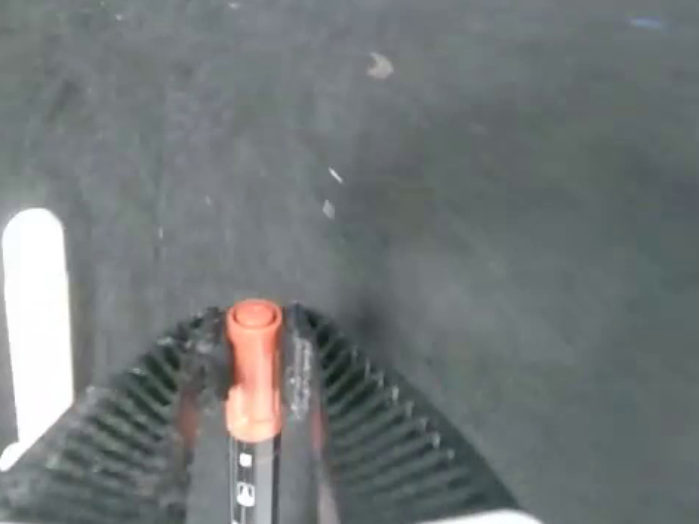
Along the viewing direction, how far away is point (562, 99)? 134 millimetres
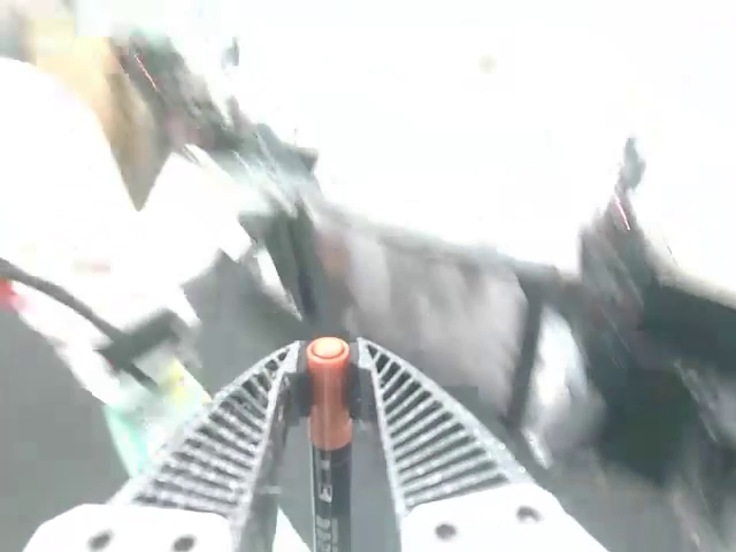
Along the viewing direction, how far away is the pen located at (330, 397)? 122 millimetres
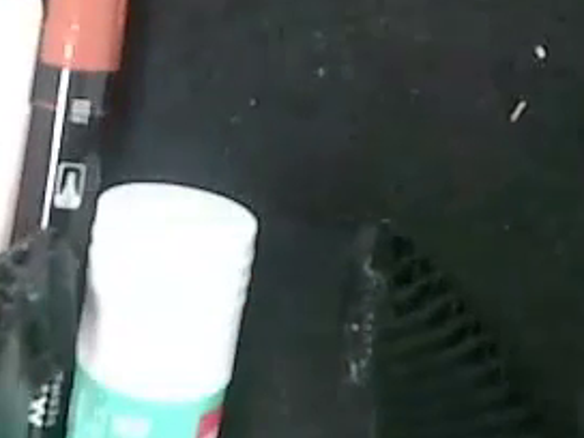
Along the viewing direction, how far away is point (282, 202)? 132 millimetres
